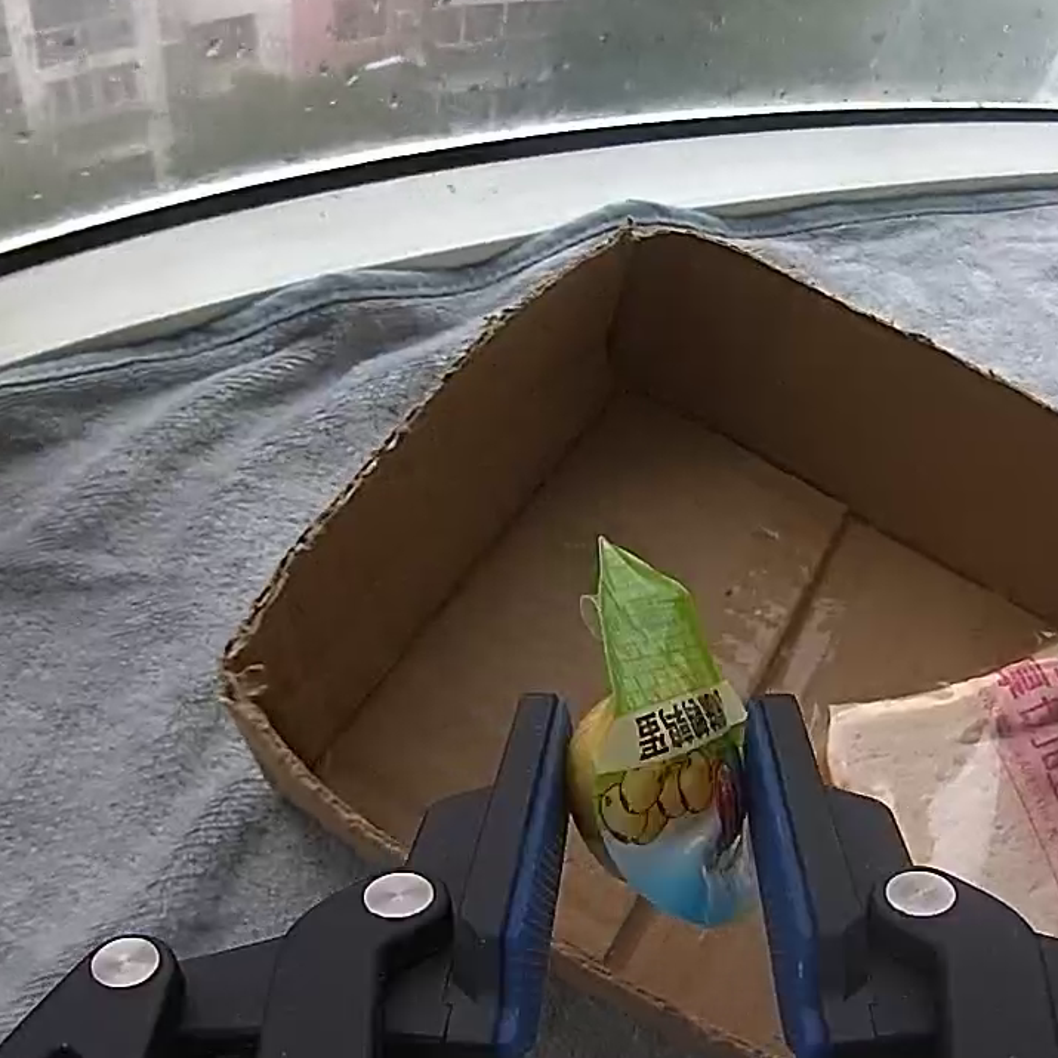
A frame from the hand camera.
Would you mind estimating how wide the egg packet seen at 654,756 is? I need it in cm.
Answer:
I'd estimate 2.2cm.
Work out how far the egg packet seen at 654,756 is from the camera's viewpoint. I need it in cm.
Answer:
10.7cm, roughly.
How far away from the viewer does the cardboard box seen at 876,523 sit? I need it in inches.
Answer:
Depth: 10.4in.
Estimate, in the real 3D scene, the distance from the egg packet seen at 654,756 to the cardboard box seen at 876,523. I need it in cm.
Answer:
The distance is about 17.2cm.
